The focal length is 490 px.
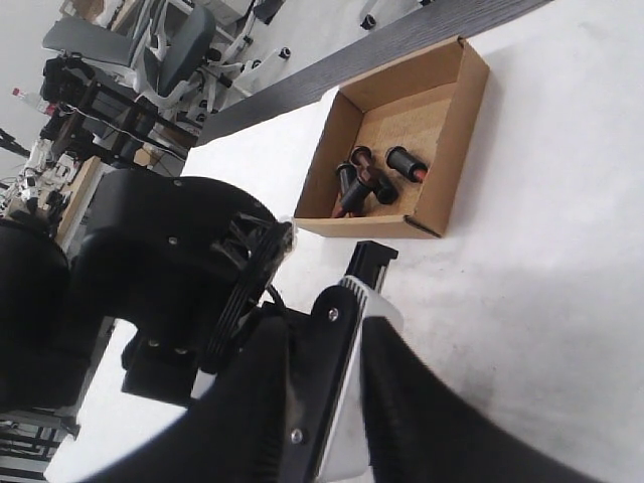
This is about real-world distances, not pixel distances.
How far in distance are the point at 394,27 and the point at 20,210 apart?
173.8 centimetres

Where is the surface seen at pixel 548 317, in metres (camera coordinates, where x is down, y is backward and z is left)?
(0.055, -0.278, -0.126)

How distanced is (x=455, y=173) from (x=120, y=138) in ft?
6.36

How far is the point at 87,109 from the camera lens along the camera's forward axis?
1.97 meters

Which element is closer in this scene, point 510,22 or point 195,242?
point 195,242

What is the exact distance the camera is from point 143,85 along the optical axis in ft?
7.92

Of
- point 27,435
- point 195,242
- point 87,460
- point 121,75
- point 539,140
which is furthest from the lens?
point 27,435

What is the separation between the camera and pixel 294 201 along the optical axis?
0.56 meters

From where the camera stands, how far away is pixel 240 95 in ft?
9.10

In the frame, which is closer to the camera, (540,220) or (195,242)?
(195,242)

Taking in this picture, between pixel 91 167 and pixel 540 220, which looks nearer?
pixel 540 220

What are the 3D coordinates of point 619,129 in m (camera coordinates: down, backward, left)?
(-0.053, -0.292, -0.174)

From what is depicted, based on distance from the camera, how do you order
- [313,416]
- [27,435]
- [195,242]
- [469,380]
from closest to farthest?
[313,416]
[195,242]
[469,380]
[27,435]

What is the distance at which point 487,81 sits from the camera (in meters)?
0.40

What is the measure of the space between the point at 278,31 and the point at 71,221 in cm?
176.8

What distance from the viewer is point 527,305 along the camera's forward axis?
290mm

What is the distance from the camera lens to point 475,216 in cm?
34.7

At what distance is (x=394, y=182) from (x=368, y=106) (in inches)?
4.43

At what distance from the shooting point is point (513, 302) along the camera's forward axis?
0.977ft

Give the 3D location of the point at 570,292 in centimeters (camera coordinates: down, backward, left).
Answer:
(4.1, -27.5, -13.7)

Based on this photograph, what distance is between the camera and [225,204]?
0.761 feet

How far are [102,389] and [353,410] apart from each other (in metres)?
0.73

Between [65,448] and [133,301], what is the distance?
0.74 metres
